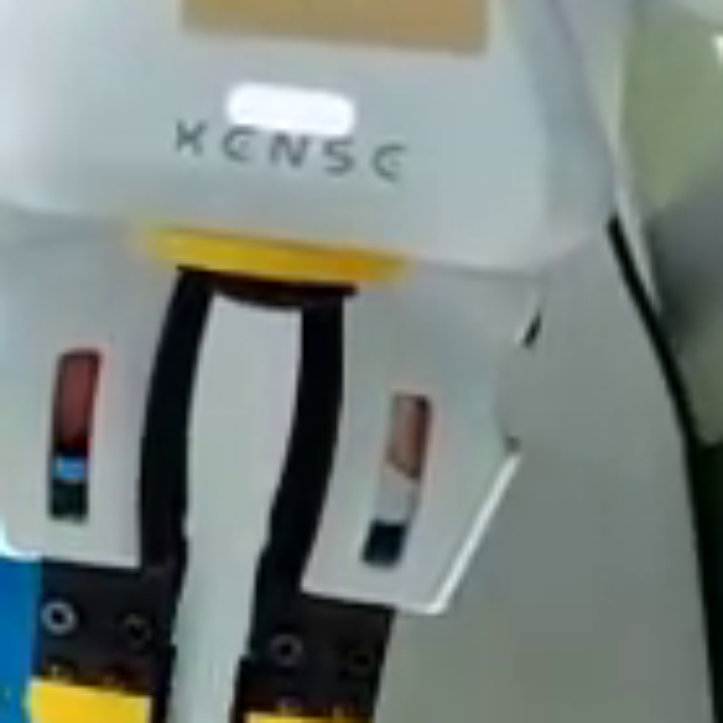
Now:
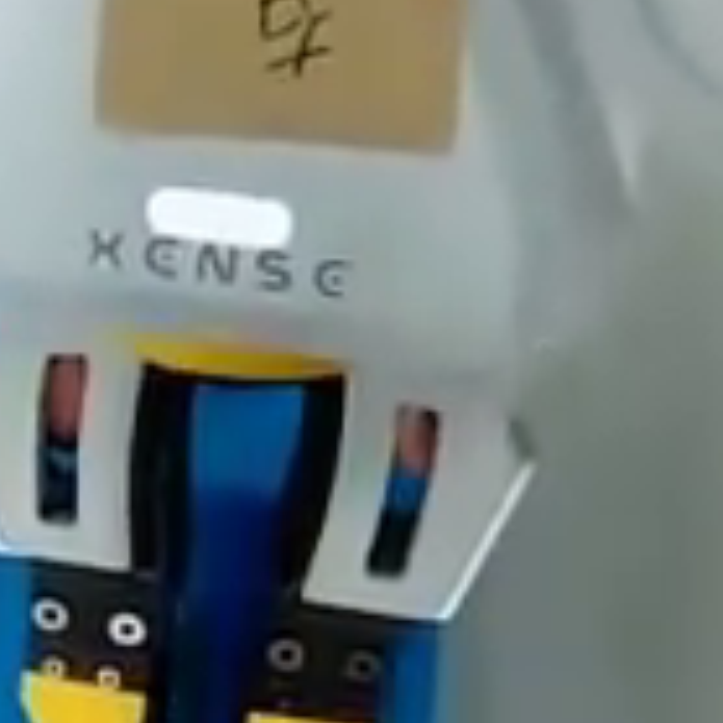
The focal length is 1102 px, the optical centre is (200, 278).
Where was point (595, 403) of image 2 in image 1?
hidden
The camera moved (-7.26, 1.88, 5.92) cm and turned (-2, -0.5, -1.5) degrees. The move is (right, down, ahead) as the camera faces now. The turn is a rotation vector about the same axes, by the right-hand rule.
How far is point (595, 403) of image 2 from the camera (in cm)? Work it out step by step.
In image 1: hidden, so can't triangulate
Depth by eye ≈ 27.7 cm
